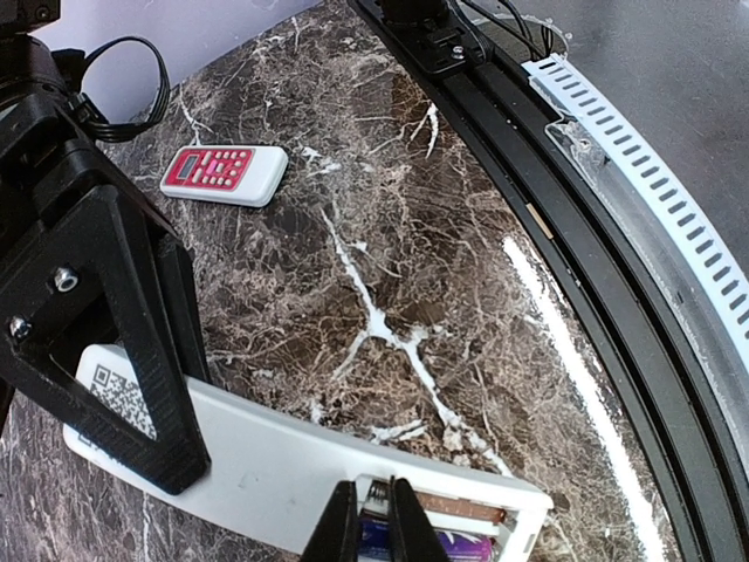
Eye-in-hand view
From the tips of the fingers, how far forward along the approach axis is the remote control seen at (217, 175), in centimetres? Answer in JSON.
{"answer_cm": 27.0}

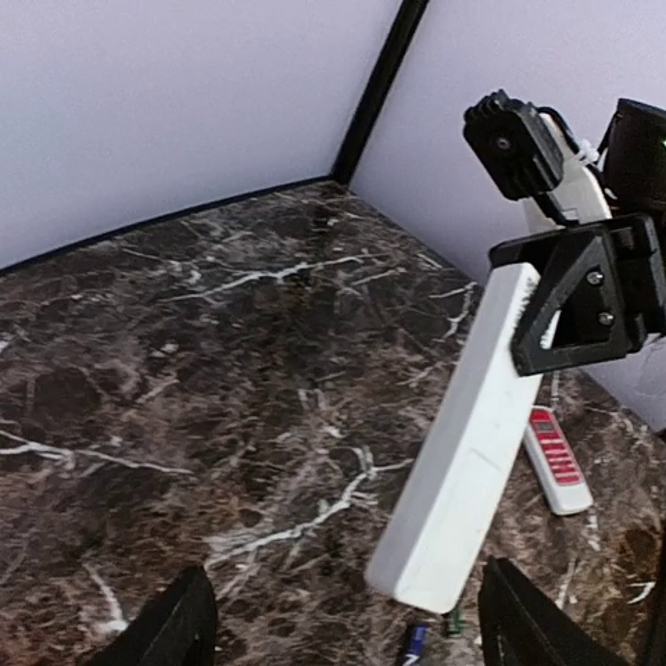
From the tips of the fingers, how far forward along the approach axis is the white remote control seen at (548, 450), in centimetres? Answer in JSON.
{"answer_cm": 31.2}

